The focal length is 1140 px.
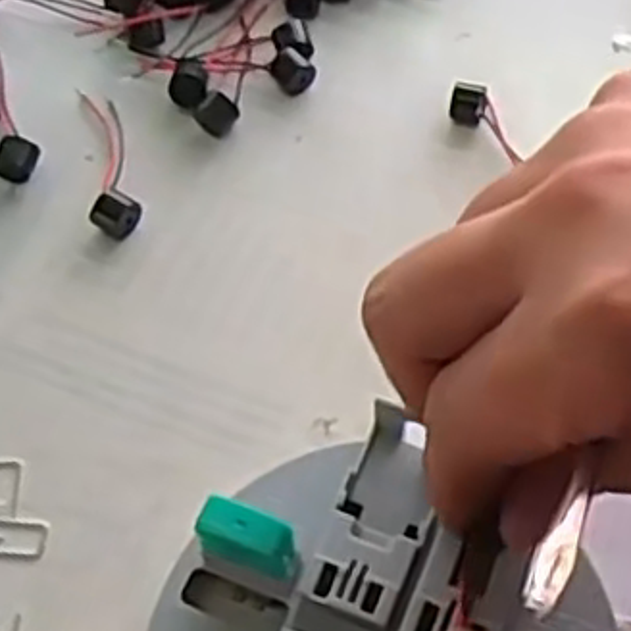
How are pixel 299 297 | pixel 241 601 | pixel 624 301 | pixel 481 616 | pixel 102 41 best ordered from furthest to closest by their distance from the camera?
pixel 102 41, pixel 299 297, pixel 241 601, pixel 481 616, pixel 624 301

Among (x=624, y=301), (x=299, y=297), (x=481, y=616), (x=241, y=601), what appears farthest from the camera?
(x=299, y=297)

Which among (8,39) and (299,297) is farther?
(8,39)

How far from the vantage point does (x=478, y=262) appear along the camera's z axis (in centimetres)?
20.8

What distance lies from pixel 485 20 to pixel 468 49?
0.01 metres

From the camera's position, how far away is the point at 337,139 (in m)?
0.34

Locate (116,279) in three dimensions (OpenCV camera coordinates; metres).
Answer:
(-0.055, -0.010, 0.326)

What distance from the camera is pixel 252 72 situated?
35.4 centimetres

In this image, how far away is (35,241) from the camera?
0.33 meters

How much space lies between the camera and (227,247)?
1.081ft

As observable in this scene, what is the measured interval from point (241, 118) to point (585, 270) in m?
0.18

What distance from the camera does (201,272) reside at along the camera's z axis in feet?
1.07

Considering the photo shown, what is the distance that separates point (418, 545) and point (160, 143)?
151 mm

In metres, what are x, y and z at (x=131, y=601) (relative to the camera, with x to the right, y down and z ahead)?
(-0.043, 0.067, 0.283)

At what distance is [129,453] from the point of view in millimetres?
302

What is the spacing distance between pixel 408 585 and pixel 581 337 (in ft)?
0.31

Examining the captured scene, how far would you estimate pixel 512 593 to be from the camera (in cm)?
25.7

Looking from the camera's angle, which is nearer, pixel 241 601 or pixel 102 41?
pixel 241 601

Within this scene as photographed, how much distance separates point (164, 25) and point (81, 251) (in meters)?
0.08

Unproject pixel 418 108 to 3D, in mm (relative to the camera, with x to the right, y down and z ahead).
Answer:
(32, -64, 348)

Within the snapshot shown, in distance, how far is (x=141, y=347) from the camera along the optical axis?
316 mm

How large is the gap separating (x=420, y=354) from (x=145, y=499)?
3.98 inches
